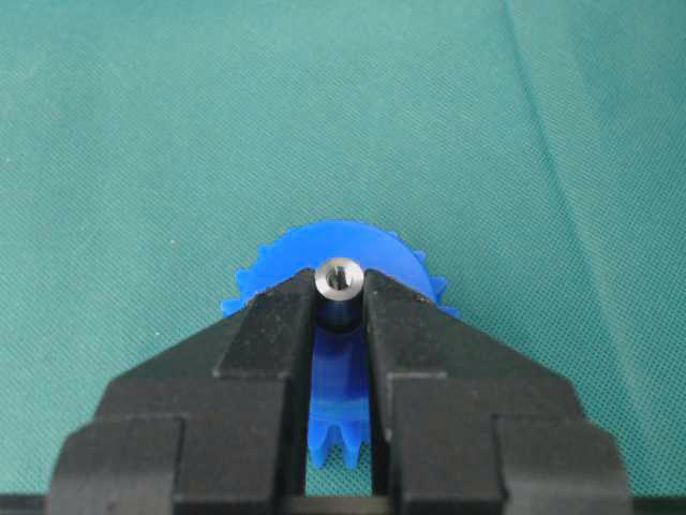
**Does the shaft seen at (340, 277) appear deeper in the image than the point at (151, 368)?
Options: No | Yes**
Yes

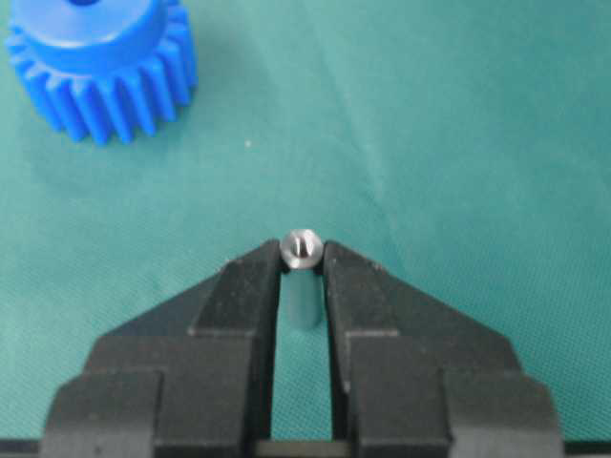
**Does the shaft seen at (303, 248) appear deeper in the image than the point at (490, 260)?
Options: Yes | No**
No

